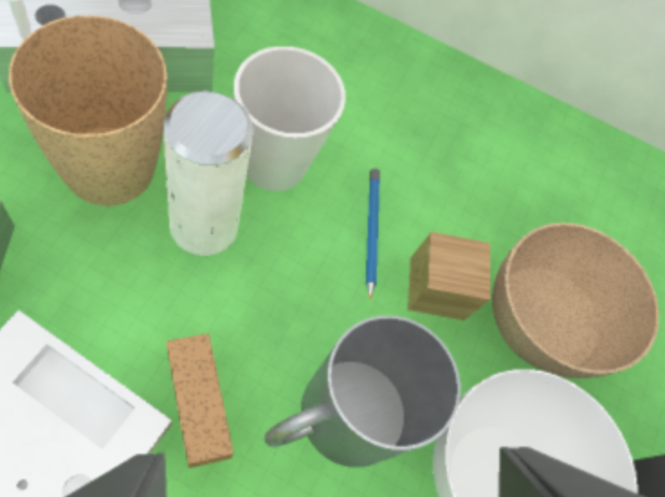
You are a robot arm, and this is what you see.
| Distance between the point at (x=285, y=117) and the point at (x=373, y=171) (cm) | 8.6 |
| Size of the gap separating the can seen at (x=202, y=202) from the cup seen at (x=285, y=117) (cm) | 2.0 |
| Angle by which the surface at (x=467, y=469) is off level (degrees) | 0 |
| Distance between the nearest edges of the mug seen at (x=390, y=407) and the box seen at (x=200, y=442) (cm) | 2.3 |
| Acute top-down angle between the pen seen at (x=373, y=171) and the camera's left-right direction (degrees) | 87 |
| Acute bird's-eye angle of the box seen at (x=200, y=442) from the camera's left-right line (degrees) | 74 |
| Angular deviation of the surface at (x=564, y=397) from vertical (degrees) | 7 |
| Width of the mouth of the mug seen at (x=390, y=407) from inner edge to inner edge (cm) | 7.5 |
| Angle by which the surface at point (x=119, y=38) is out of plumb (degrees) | 2 |
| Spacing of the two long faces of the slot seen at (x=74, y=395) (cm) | 3.3 |
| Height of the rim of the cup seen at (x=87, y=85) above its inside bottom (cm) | 10.5 |
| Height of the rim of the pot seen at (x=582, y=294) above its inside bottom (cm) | 4.9 |
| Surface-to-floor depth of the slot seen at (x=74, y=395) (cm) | 1.3 |
